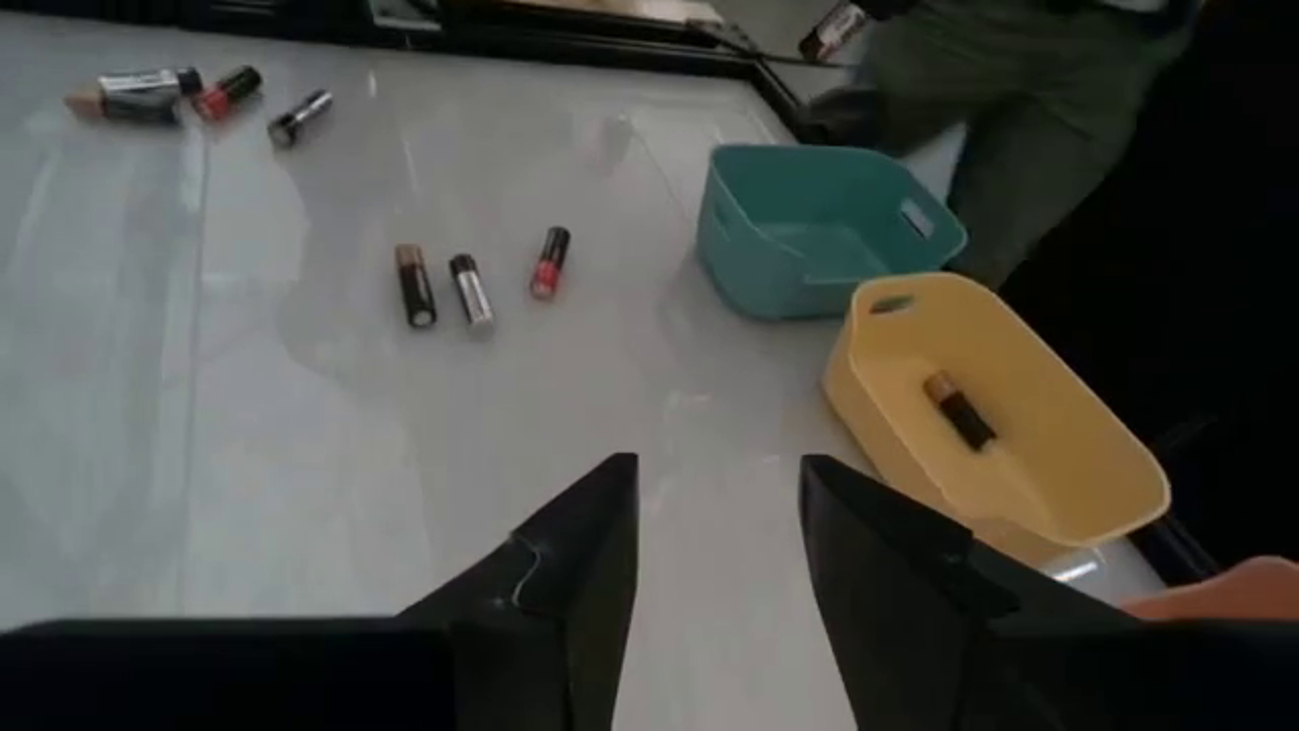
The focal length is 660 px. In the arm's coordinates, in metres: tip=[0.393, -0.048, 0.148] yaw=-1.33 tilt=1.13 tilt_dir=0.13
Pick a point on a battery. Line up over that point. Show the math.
Battery: at (413, 275)
Spot straight below the gripper: below the picture
Gap right in the picture ≈ -0.103 m
Gap up in the picture ≈ 0.197 m
Picture right, in the arm's axes = (cos(yaw), sin(yaw)) = (cos(-1.33), sin(-1.33)) = (0.238, -0.971)
Picture up, in the arm's axes = (-sin(yaw), cos(yaw)) = (0.971, 0.238)
Move = gap right * picture right + gap up * picture up = -0.103 * (0.238, -0.971) + 0.197 * (0.971, 0.238) = (0.167, 0.147) m
Target = tip + move = (0.393, -0.048) + (0.167, 0.147) = (0.560, 0.099) m
Length of the move = sqrt(0.167^2 + 0.147^2) = 0.222 m
Already lined up (within 0.02 m)? 0.222 >= 0.02, so no
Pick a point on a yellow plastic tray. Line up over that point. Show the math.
Yellow plastic tray: at (1062, 486)
Spot straight below the gripper: below the picture
Gap right in the picture ≈ 0.233 m
Gap up in the picture ≈ 0.125 m
Picture right, in the arm's axes = (cos(yaw), sin(yaw)) = (cos(-1.33), sin(-1.33)) = (0.238, -0.971)
Picture up, in the arm's axes = (-sin(yaw), cos(yaw)) = (0.971, 0.238)
Move = gap right * picture right + gap up * picture up = 0.233 * (0.238, -0.971) + 0.125 * (0.971, 0.238) = (0.177, -0.196) m
Target = tip + move = (0.393, -0.048) + (0.177, -0.196) = (0.570, -0.244) m
Length of the move = sqrt(0.177^2 + (-0.196)^2) = 0.264 m
Already lined up (within 0.02 m)? 0.264 >= 0.02, so no
